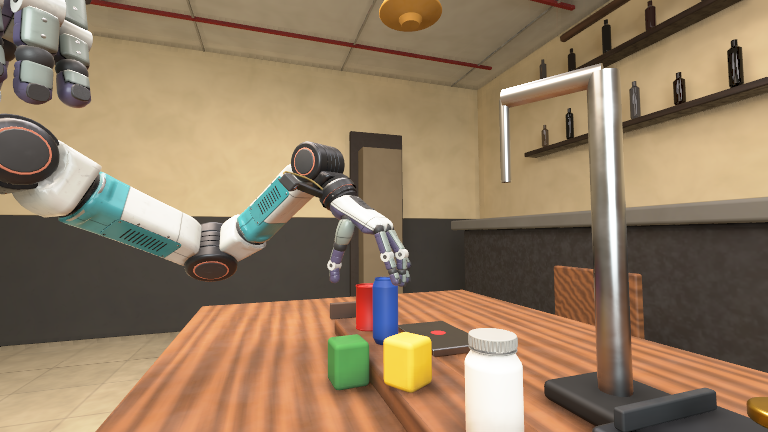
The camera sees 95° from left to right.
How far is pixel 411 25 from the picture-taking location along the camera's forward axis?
95.80 inches

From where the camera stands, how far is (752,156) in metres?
2.28

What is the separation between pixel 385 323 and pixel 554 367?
33.7 centimetres

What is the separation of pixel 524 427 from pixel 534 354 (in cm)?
40.0

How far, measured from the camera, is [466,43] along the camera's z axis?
3.98 metres

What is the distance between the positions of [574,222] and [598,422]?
82.68 inches

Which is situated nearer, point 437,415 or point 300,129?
point 437,415

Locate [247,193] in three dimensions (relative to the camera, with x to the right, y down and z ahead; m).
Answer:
(-1.589, -0.262, 4.155)

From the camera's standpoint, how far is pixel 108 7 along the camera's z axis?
3.31m

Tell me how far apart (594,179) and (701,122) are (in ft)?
9.43

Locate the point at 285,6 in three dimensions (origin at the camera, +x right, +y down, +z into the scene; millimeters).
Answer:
(-915, -1947, 3317)

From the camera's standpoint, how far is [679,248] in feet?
5.90

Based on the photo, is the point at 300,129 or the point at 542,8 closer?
the point at 542,8

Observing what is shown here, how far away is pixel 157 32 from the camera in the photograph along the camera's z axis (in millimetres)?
3727

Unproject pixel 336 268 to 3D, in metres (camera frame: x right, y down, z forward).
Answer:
(-0.078, 0.086, 0.585)

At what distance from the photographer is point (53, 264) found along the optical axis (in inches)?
139.45

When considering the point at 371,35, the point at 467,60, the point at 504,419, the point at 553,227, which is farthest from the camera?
the point at 467,60

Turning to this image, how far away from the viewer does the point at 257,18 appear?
11.475 feet

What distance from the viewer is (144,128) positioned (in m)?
3.85

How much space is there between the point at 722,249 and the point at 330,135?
3817mm

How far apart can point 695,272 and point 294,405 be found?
203.0cm

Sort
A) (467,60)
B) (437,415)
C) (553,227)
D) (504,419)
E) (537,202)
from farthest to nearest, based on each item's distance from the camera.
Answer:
1. (467,60)
2. (537,202)
3. (553,227)
4. (437,415)
5. (504,419)

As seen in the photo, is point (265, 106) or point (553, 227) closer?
point (553, 227)
